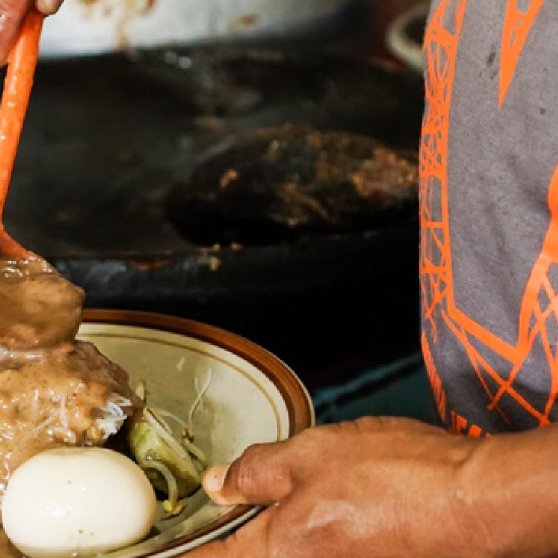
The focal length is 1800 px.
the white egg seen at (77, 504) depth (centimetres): 63.9
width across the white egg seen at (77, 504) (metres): 0.039
